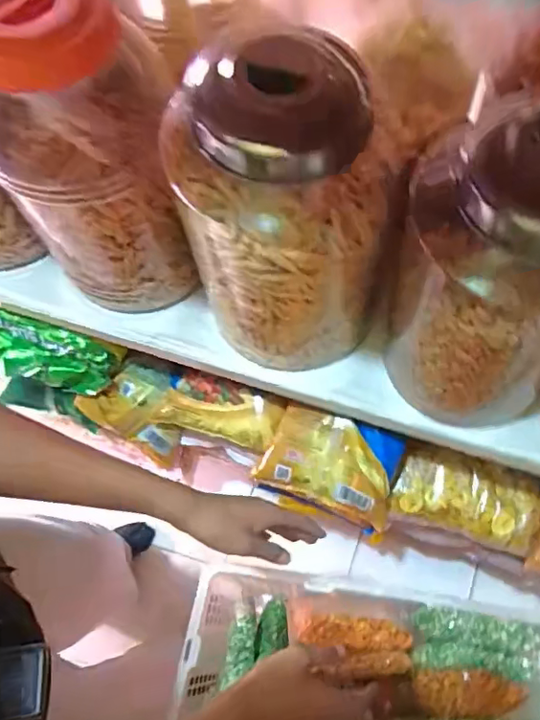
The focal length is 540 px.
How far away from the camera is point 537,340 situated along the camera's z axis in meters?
0.57

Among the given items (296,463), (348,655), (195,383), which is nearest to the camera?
(348,655)

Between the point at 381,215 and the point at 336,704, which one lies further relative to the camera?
the point at 381,215

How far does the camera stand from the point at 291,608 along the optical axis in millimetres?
642

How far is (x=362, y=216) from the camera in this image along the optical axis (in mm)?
682

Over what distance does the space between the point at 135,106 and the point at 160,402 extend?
1.420 feet

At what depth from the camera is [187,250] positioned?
2.712 ft

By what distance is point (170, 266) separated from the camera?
824 millimetres

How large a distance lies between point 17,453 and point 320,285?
0.38 m

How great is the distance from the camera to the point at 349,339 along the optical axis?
2.674ft

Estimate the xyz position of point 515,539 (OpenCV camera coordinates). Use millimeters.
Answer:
(423, 307, 837)

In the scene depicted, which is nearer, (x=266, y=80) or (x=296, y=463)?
(x=266, y=80)

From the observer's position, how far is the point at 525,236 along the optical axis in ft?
1.68

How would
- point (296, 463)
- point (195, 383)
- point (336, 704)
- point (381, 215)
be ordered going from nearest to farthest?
point (336, 704)
point (381, 215)
point (296, 463)
point (195, 383)

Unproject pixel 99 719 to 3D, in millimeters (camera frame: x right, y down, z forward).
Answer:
(-222, 468, 661)

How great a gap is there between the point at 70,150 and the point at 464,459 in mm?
731

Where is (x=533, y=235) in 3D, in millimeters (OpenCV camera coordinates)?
(248, -114, 499)

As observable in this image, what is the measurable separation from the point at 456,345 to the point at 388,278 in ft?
0.53

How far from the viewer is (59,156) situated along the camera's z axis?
0.78 metres

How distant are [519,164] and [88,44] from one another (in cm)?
42.8

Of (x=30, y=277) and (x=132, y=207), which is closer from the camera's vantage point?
(x=132, y=207)

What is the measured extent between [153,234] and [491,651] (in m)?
0.69

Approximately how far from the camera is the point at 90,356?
932mm
